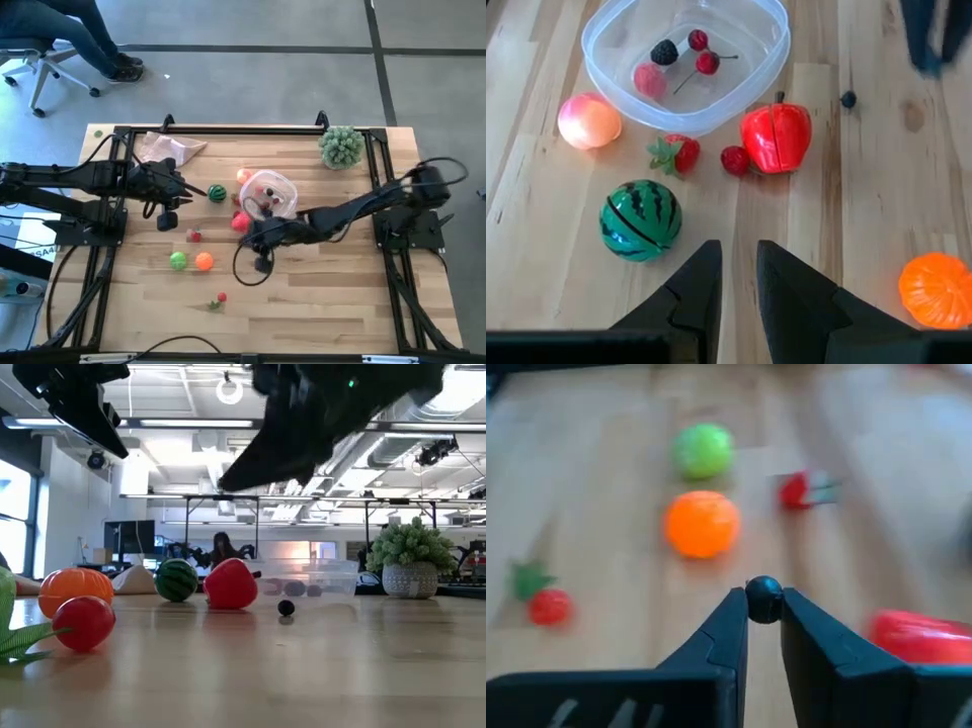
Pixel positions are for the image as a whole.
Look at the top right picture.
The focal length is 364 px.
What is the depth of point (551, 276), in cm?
29.8
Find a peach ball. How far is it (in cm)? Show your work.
Pixel: (590, 121)
Edges: (566, 100), (608, 142)
Size in the image = √((608 − 566)² + (142 − 100)²) = 59 px
Real size ≈ 5.0 cm
Depth = focal length × real size ÷ size in the image = 364 × 5.0 ÷ 59 = 30.8 cm
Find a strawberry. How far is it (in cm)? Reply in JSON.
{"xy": [677, 156], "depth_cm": 30.5}
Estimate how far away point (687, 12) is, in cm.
39.6
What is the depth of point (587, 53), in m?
0.371
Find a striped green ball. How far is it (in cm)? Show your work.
Pixel: (640, 220)
Edges: (599, 220), (681, 220)
Size in the image = 681 − 599 = 82 px
Real size ≈ 5.9 cm
Depth = focal length × real size ÷ size in the image = 364 × 5.9 ÷ 82 = 26.2 cm
